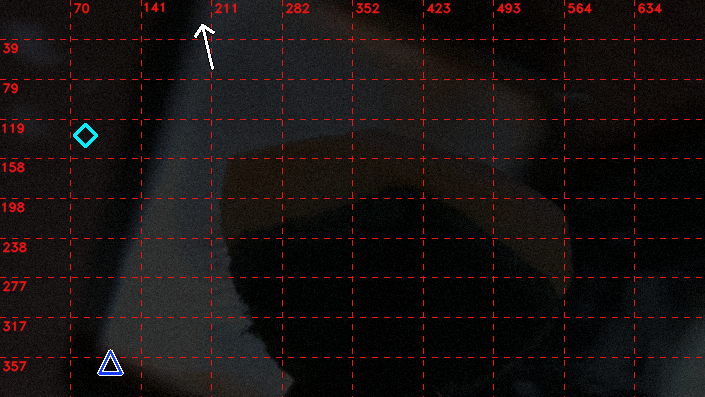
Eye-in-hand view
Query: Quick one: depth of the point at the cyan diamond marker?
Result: Approx. 250 mm
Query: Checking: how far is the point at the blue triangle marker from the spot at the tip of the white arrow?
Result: Approx. 223 mm
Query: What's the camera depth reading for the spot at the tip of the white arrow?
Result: Approx. 216 mm
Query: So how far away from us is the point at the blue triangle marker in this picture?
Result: Approx. 280 mm
